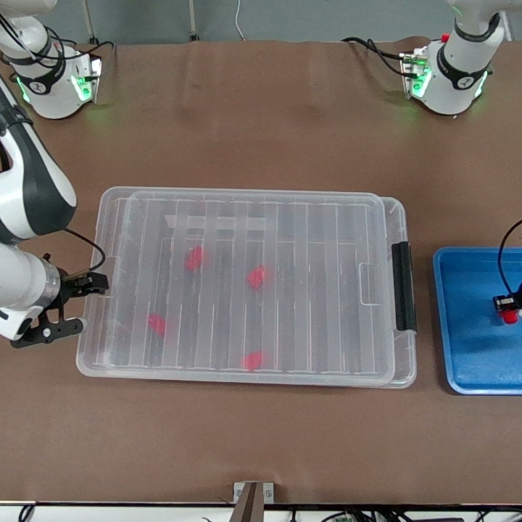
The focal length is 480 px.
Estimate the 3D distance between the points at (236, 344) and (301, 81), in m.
0.802
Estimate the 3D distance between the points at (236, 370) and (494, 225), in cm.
75.0
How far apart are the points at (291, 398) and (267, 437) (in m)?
0.096
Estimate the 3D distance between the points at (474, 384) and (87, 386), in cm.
84.2
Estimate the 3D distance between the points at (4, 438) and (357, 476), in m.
0.743
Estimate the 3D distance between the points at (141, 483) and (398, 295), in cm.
64.4
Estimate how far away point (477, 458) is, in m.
0.982
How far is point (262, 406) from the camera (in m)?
1.028
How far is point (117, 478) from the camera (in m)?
0.983
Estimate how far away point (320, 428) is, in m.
1.011
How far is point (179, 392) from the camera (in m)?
1.044
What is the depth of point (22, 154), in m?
0.619
